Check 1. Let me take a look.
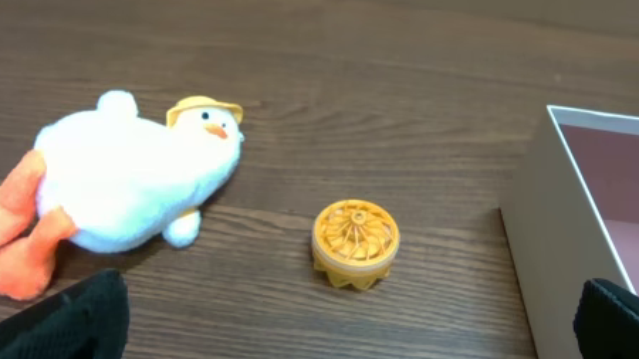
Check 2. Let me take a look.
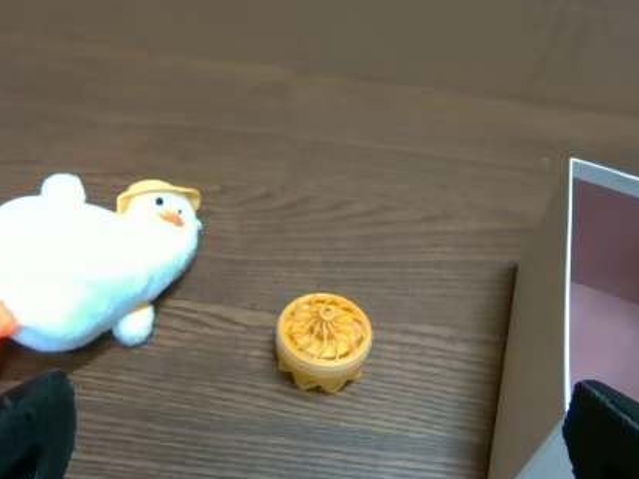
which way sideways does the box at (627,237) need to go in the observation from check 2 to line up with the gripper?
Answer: left
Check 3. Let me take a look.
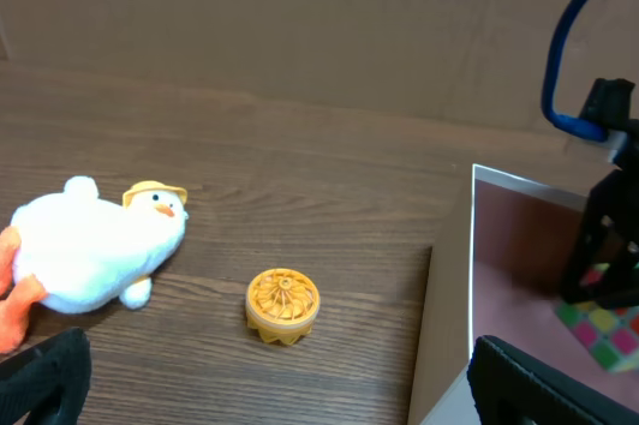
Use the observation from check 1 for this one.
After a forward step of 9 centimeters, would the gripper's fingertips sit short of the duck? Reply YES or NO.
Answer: YES.
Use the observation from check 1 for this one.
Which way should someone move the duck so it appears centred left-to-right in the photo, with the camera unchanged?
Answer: right
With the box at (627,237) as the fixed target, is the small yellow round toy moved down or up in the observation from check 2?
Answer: up
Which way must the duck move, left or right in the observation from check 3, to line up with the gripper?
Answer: right
